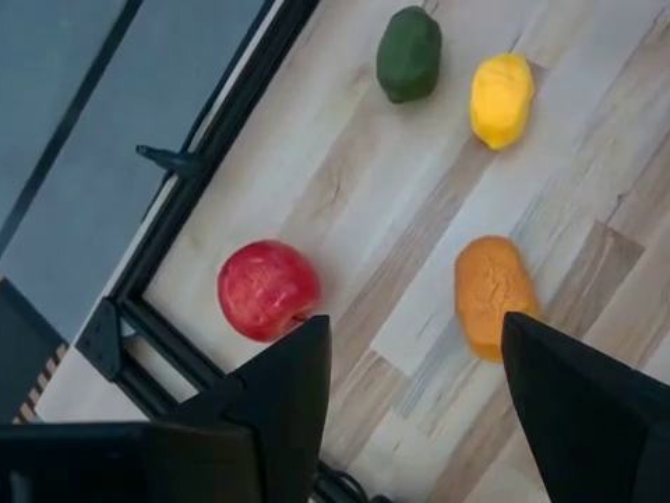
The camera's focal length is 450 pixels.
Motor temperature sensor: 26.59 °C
Query: Is it the surface at [402, 35] or the surface at [313, 326] that's closer to the camera?
Result: the surface at [313, 326]
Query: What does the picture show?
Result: A black gripper above a wood-patterned surface with a red apple and green, yellow and orange lumpy objects on it.
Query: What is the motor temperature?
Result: 26.59 °C
Query: Check which of the surface at [392, 431] and the surface at [459, 294] is farther from the camera.
Result: the surface at [392, 431]
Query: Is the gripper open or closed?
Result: Open
Query: What's the range from the camera to the apple @ [265, 288]?
Result: about 35 centimetres
Query: Is the surface at [76, 245] more than 300 centimetres from where the picture was taken? Return a boolean.
Result: false
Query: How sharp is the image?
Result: Slightly soft
